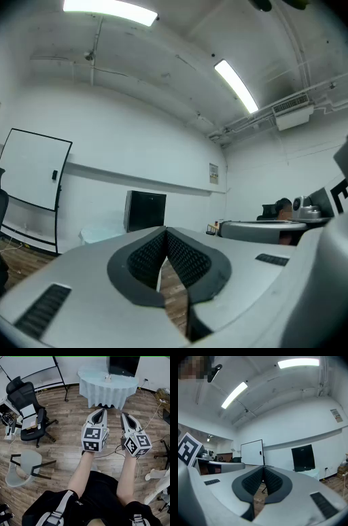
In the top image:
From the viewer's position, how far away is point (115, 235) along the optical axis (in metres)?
0.843

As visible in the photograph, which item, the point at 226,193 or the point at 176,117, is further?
the point at 226,193

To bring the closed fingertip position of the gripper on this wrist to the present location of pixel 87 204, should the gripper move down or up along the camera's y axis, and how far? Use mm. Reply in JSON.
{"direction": "down", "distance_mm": 391}

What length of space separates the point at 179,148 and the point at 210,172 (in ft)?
3.670

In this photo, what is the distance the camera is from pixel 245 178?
259.0 cm

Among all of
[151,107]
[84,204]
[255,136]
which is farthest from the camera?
[255,136]

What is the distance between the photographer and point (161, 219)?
1.122 metres

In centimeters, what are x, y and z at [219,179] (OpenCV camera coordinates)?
(130.4, 14.6, 284.6)

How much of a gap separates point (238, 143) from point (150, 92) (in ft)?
9.480

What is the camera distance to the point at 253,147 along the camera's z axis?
252.7 cm

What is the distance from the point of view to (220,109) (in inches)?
83.00

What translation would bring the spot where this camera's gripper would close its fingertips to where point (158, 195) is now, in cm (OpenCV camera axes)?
(-17.6, 19.3, 104.3)

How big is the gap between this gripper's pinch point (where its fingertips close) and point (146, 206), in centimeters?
103.4

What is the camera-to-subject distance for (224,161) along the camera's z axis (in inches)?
125.24

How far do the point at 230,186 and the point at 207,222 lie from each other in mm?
1303

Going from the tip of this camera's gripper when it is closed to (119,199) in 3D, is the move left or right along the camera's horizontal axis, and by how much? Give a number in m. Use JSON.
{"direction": "left", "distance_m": 0.855}

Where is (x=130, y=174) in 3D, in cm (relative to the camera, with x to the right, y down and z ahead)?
(-66.9, 0.5, 148.6)

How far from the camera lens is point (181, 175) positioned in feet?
6.775

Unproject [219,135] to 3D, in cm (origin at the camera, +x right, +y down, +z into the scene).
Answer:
(131.6, -113.0, 276.1)

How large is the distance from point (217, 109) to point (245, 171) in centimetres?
183.8

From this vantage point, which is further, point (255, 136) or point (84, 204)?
point (255, 136)

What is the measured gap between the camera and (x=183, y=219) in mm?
2056

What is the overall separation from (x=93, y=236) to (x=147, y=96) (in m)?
2.413

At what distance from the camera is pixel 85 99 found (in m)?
1.173

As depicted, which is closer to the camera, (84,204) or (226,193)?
(84,204)

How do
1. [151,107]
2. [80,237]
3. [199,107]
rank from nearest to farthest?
1. [80,237]
2. [151,107]
3. [199,107]

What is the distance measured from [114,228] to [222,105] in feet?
9.895
